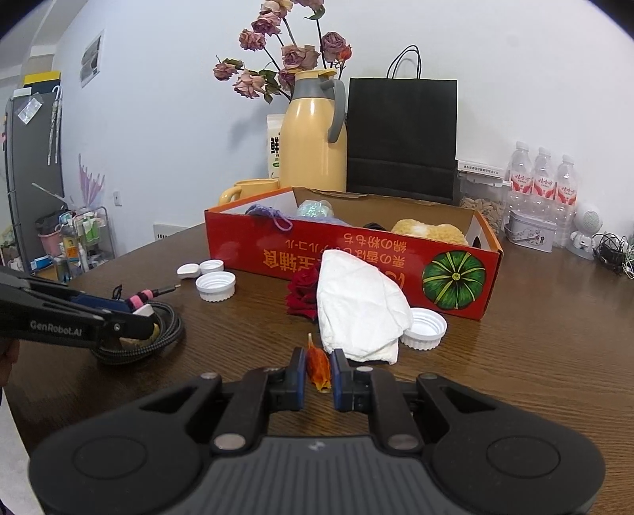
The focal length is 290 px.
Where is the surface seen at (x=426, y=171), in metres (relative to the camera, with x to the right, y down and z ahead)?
(0.232, -0.243, 0.566)

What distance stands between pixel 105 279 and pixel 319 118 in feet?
1.502

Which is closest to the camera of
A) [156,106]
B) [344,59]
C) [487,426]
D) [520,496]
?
[520,496]

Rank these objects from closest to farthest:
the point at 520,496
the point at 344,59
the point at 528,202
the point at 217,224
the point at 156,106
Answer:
the point at 520,496 → the point at 217,224 → the point at 344,59 → the point at 528,202 → the point at 156,106

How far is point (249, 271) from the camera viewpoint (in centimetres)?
34.3

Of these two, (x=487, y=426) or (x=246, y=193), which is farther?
(x=246, y=193)

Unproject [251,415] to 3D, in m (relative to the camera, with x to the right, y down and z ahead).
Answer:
(-0.016, 0.032, 0.067)

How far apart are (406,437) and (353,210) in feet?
1.528

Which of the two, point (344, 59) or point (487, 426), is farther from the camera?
point (344, 59)

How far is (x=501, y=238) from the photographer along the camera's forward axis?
21.23 inches

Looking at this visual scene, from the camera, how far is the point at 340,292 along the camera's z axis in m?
0.230

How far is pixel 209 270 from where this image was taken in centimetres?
33.1

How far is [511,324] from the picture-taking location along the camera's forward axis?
24.9 centimetres

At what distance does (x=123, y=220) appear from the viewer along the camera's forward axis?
1.360m

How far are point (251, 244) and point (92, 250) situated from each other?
1.742m

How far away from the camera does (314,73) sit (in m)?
0.469

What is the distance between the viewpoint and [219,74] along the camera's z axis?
1.970 ft

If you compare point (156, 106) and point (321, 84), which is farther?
point (156, 106)

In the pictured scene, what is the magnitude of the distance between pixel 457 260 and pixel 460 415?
0.670ft

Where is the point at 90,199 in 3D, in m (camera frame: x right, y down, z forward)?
(-1.539, -0.582, 1.494)

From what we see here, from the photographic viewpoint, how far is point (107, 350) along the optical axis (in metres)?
0.177

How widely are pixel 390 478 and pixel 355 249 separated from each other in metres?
0.241

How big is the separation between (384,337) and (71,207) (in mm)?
2632
